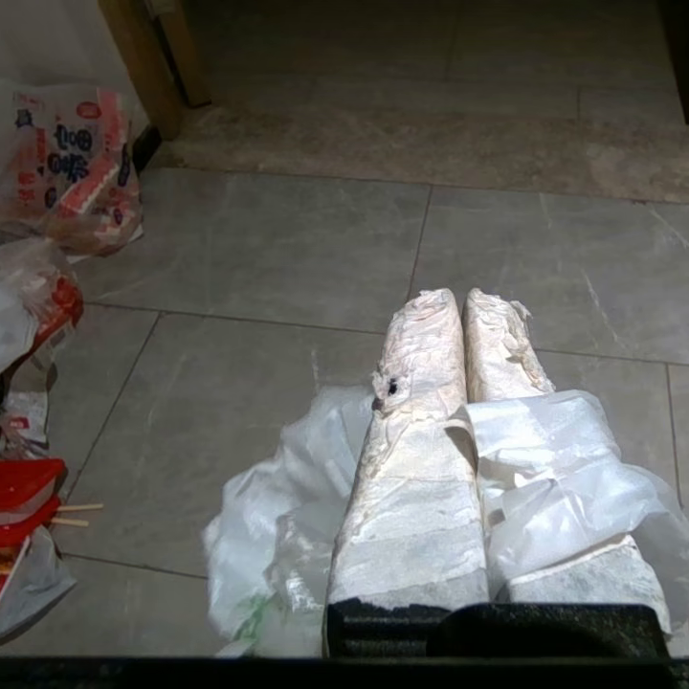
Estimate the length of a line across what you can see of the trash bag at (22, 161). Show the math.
Actual size: about 24.4 cm
Edge pixels: (22, 85), (22, 236)
Size in pixels = 236 - 85 = 151 px
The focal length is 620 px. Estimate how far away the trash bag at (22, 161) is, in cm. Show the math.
Distance from the camera = focal length * actual size / size in pixels = 620 * 24.4 / 151 = 100.2 cm
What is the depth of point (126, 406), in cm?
91.8
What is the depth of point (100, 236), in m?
1.065
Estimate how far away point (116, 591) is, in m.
0.757
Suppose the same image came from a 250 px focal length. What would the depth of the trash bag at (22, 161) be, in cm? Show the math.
Distance from the camera = focal length * actual size / size in pixels = 250 * 24.4 / 151 = 40.4 cm
